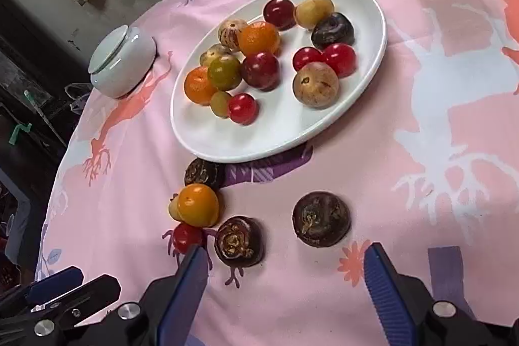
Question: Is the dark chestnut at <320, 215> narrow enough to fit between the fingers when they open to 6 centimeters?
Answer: Yes.

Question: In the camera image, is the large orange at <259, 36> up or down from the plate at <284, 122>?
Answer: Up.

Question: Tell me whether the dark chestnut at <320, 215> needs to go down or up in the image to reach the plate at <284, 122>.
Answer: Up.

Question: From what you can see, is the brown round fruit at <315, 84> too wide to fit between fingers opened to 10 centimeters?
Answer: No.

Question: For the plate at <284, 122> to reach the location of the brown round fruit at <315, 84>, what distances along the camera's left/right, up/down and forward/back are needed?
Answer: 2.6 centimeters to the right / 2.8 centimeters up / 3.8 centimeters back.

